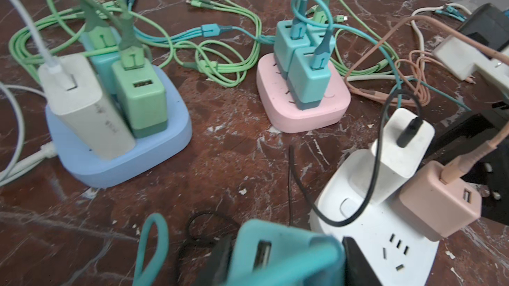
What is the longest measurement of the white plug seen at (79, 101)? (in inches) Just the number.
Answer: 2.8
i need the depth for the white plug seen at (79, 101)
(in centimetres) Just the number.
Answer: 14.1
